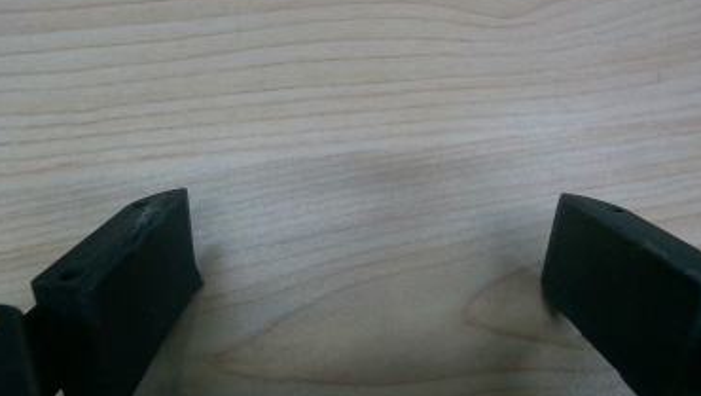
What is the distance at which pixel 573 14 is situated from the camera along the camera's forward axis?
145 millimetres

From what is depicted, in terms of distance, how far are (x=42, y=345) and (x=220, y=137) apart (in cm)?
7.1

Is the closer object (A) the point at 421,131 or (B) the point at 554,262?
(B) the point at 554,262

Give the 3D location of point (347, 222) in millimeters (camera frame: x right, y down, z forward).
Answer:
(-1, 6, 107)

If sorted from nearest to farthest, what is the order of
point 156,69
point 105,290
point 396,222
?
point 105,290 < point 396,222 < point 156,69

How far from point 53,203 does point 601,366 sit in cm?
14.1

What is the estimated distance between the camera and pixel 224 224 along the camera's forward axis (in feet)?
0.35

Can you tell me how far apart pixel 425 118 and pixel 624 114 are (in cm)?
6.0

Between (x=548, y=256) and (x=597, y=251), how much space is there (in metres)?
0.02

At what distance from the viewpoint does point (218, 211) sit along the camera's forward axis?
10.7cm

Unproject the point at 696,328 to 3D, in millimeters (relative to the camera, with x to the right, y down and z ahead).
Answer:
(48, 18, 59)

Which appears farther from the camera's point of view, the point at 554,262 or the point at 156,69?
the point at 156,69

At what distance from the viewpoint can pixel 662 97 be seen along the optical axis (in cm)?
13.0

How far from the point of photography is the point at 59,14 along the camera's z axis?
0.449 feet

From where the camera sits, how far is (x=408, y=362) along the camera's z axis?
0.303ft

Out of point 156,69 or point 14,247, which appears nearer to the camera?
point 14,247

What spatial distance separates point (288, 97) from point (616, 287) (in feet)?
0.31

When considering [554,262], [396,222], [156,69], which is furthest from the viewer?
[156,69]

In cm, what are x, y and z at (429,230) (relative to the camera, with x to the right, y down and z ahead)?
(2.0, 0.8, 10.7)

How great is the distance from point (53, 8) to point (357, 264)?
0.454 feet

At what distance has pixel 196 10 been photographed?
0.14 m

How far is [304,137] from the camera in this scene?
11.8 cm

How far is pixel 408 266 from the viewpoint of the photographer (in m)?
0.10
